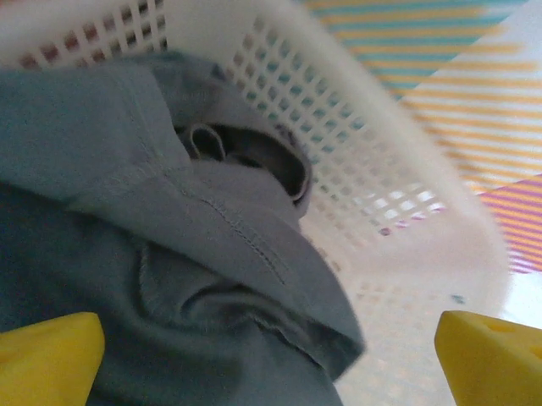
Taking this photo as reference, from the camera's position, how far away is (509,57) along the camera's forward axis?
15.5 centimetres

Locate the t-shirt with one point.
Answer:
(153, 212)

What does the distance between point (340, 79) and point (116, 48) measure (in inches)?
4.72

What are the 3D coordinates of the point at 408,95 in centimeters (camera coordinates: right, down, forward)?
(8.4, -6.4, 19.5)

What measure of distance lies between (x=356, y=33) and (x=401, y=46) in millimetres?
26

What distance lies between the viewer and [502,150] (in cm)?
19.0

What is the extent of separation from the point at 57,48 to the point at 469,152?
226 millimetres

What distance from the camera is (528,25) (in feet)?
0.467

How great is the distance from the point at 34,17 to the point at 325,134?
6.22 inches

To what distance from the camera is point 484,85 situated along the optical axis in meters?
0.169

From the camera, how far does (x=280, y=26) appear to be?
18.3 cm

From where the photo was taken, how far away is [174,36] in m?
0.196

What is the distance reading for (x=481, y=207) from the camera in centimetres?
19.9

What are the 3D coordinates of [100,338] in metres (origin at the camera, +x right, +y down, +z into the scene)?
(-0.047, 0.039, 0.094)

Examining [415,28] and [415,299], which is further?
[415,299]

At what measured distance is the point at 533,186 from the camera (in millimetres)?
198

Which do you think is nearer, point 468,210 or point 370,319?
point 468,210

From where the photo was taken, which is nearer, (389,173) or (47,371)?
(47,371)
